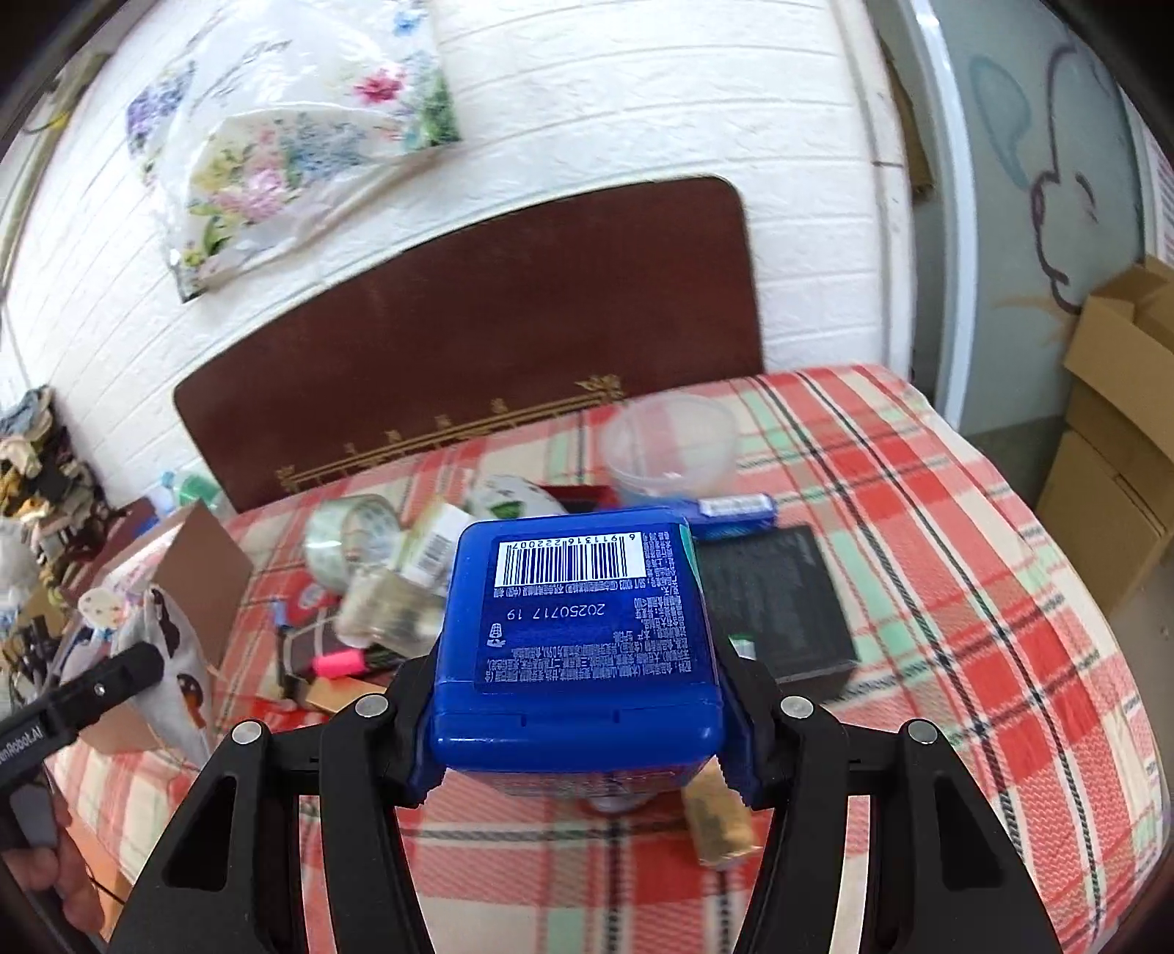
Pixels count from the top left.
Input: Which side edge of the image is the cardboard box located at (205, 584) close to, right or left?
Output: left
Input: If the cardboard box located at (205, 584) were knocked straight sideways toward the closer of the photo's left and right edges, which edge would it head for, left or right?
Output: left
